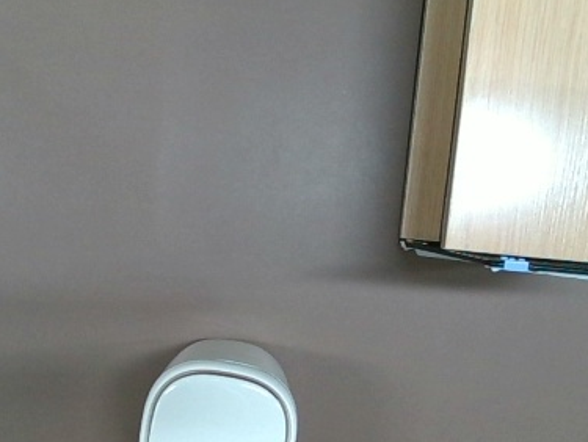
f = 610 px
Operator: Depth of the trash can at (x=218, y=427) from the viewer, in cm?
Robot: It's 49.7 cm away.
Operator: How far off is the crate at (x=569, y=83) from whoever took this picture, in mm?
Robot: I'd estimate 489 mm.
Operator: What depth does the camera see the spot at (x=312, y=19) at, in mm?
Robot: Depth: 635 mm.
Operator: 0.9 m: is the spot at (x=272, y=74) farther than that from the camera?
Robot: No.
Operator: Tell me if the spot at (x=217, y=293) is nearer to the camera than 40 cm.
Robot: No.
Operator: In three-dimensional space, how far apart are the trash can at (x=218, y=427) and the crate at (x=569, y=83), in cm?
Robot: Roughly 39.3 cm in a straight line.
